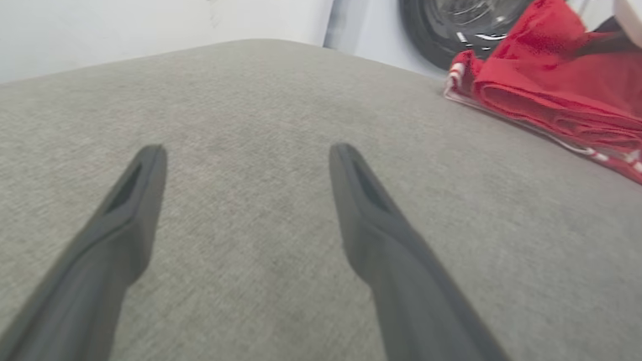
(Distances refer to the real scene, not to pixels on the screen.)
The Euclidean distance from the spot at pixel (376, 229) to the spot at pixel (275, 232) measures 8.6 cm.
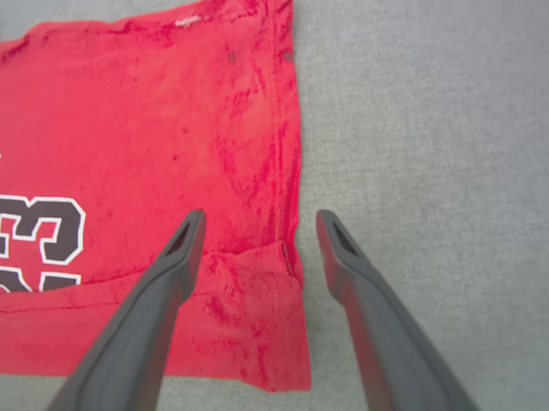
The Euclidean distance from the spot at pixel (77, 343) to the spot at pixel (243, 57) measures 21.6 cm.
